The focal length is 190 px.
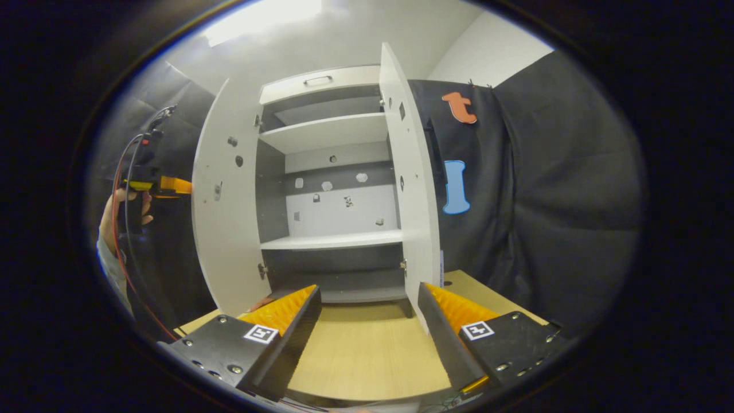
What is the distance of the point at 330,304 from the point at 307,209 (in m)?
0.50

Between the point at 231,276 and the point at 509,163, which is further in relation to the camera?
the point at 509,163

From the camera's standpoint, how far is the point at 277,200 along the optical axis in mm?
712

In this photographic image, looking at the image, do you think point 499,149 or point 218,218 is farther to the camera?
point 499,149

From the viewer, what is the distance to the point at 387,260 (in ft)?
2.71

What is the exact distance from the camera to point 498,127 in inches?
31.00

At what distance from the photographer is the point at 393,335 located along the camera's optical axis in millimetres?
450

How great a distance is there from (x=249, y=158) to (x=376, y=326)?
77.6 cm

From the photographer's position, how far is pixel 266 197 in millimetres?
622

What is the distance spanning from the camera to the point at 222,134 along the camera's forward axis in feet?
1.12

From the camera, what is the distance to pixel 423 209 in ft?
0.95

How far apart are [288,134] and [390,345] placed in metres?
0.87

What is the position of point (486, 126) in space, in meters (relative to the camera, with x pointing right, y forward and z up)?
(0.700, 0.816, 0.568)

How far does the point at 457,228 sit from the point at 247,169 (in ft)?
3.24

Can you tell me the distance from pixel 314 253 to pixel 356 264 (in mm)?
211

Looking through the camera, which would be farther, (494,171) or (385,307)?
(494,171)

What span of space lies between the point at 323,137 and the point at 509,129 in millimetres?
1057

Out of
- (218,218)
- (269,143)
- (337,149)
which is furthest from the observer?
(337,149)

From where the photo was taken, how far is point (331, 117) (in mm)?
758

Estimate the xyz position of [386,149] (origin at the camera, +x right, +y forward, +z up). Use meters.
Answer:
(0.080, 0.761, 0.302)

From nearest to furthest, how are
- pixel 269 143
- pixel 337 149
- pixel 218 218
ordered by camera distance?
pixel 218 218 < pixel 269 143 < pixel 337 149

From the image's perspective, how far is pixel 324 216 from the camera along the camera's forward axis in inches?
31.30

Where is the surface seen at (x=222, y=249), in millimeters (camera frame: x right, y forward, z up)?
(-376, 355, -112)
